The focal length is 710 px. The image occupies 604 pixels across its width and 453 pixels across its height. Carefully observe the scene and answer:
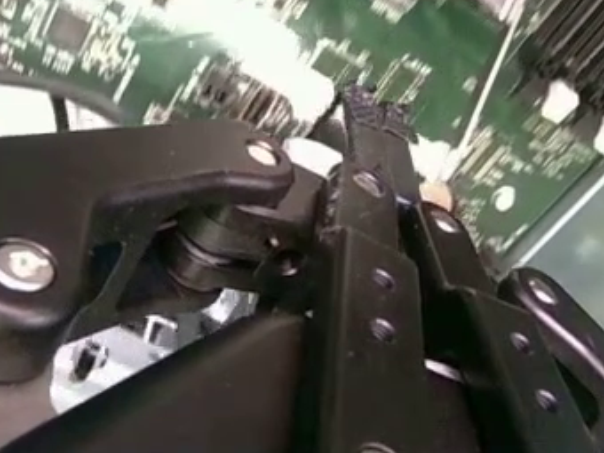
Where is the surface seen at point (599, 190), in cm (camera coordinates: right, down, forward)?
(9.5, -1.1, 22.3)

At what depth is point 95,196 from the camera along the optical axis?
8.5cm

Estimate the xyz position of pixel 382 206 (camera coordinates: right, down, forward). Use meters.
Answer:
(0.015, -0.004, 0.127)

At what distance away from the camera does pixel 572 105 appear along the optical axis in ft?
0.639

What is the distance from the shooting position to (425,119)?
219 millimetres

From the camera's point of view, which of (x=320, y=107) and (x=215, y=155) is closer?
(x=215, y=155)

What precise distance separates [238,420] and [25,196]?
0.112 ft

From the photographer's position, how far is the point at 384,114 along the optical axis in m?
0.160

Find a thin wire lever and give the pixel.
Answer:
(498,57)

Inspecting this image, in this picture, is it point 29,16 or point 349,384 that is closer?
point 349,384

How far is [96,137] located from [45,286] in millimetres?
32

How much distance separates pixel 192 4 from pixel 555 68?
0.104 meters

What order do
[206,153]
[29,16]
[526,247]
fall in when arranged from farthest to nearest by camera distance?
[526,247], [29,16], [206,153]

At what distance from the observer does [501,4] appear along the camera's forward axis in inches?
7.71

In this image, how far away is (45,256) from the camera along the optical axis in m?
0.073

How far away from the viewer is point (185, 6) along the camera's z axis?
0.656 ft

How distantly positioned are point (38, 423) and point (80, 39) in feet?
0.532

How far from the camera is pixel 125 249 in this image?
0.095 m
